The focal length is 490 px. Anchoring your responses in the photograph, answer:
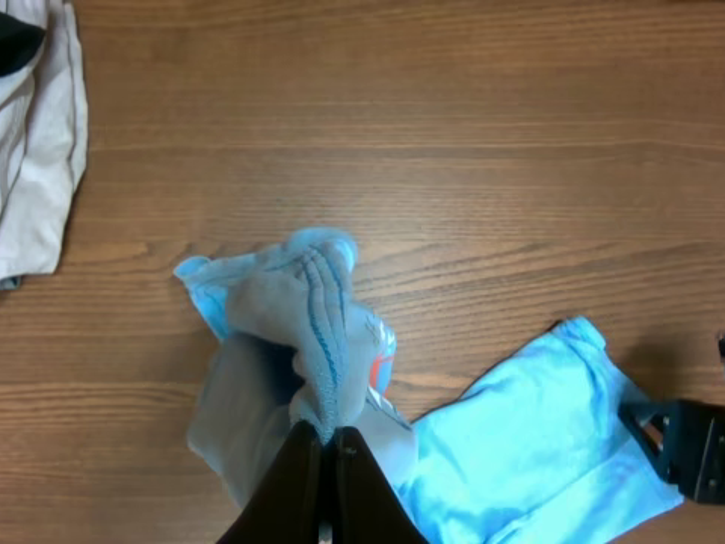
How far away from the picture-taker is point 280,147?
453 millimetres

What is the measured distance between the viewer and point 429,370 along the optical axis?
45.1cm

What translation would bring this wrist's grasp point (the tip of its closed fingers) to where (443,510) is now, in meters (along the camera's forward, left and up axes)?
(0.335, -0.077, -0.173)

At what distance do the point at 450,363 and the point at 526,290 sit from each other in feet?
0.328

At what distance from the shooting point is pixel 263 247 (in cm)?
44.1

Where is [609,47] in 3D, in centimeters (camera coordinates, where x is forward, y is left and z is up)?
(51.6, -25.0, 22.8)

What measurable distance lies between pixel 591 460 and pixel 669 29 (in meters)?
0.442

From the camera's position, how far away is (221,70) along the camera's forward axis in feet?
1.488

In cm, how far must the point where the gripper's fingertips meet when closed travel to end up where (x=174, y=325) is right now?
36.3

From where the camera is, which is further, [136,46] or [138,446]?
[136,46]

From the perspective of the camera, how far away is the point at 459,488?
17.36 inches

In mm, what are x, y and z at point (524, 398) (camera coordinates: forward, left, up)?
(457, -147, -115)

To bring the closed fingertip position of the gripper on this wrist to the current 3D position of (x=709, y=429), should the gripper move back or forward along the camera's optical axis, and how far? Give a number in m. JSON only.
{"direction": "forward", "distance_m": 0.262}

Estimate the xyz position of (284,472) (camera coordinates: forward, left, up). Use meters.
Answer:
(0.071, 0.012, -0.029)

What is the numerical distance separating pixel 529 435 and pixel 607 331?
0.125m

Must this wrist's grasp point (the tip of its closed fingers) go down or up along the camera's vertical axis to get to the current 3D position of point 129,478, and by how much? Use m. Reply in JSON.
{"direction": "down", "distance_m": 0.142}

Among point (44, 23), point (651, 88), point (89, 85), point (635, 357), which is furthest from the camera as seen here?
point (651, 88)

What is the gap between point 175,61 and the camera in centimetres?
44.8

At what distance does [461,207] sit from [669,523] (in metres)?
0.347

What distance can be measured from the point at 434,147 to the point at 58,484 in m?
0.448

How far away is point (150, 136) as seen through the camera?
43.7 cm

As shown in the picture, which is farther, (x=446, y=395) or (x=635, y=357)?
(x=635, y=357)

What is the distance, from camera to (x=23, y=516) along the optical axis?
0.385 meters

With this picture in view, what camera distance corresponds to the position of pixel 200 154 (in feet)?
1.448

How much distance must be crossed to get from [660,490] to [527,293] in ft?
0.702

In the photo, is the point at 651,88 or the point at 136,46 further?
the point at 651,88

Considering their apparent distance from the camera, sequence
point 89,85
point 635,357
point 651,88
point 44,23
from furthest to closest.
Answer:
point 651,88, point 635,357, point 89,85, point 44,23
